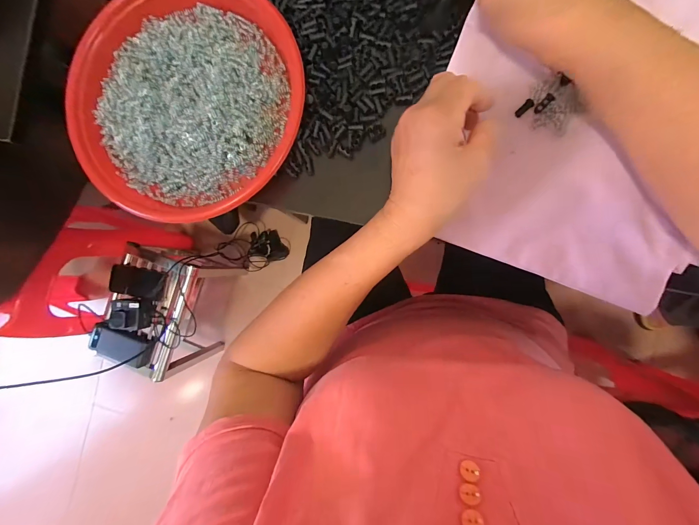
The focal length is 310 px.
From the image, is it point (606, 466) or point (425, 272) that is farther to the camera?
point (425, 272)

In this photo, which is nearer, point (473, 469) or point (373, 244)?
point (473, 469)

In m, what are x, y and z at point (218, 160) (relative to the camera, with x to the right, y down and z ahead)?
(-0.130, -0.101, 0.304)

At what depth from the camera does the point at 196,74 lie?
30.9cm

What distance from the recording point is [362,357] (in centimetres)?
28.4

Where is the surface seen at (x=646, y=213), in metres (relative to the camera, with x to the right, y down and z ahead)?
(0.253, -0.041, 0.260)

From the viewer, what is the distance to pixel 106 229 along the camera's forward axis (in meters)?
0.90

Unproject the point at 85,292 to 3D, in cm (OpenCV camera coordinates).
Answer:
(-102.1, 11.8, 118.7)

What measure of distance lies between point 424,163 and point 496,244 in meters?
0.11

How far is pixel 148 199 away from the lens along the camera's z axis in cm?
32.0

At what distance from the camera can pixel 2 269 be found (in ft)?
2.13

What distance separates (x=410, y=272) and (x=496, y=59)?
0.36m

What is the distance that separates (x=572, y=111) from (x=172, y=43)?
391 mm

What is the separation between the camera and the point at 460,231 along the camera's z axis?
28.0 cm

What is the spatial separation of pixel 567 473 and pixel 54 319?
3.579 feet

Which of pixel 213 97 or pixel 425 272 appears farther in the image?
pixel 425 272

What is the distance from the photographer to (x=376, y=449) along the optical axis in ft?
0.65

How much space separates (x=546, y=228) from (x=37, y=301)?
1.05 meters

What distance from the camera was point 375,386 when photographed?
0.776 ft

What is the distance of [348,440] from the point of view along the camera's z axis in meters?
0.21

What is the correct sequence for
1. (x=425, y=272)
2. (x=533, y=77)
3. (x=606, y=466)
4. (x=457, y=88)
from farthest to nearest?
1. (x=425, y=272)
2. (x=533, y=77)
3. (x=457, y=88)
4. (x=606, y=466)

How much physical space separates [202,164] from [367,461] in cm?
29.7

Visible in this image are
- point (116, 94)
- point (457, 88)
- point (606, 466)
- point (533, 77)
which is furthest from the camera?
point (116, 94)
